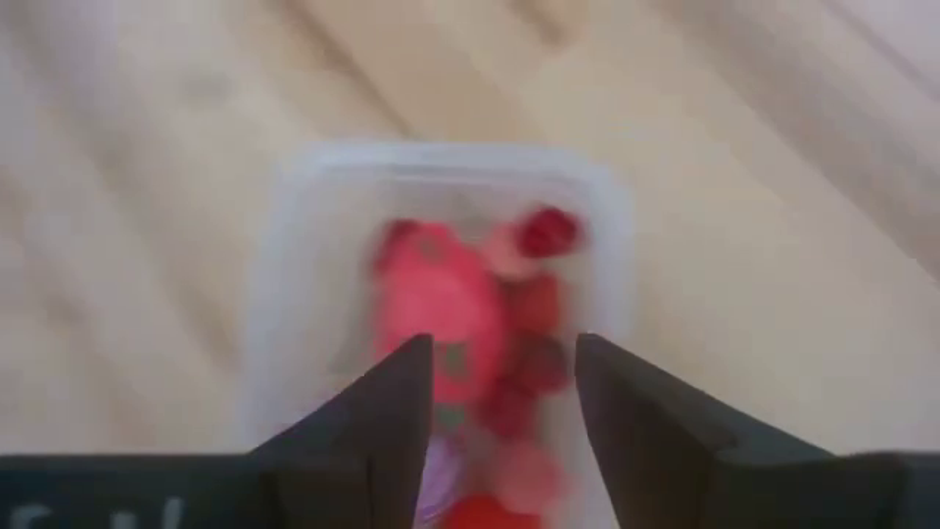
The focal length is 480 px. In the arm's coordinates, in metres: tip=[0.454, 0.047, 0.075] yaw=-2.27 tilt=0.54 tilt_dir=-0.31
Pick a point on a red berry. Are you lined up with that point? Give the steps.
Red berry: pixel (550, 229)
Spot straight below the gripper: (530, 342)
Offset right in the picture ≈ 0.007 m
Offset up in the picture ≈ 0.036 m
Picture right, in the arm's axes = (cos(yaw), sin(yaw)) = (cos(-2.27), sin(-2.27)) = (-0.644, -0.765)
Picture up, in the arm's axes = (-sin(yaw), cos(yaw)) = (0.765, -0.644)
Move = offset right * picture right + offset up * picture up = 0.007 * (-0.644, -0.765) + 0.036 * (0.765, -0.644) = (0.023, -0.029) m
Target = tip + move = (0.454, 0.047) + (0.023, -0.029) = (0.477, 0.018) m
Length of the move = sqrt(0.023^2 + (-0.029)^2) = 0.037 m
Lined up (within 0.02 m)? 0.037 >= 0.02, so no
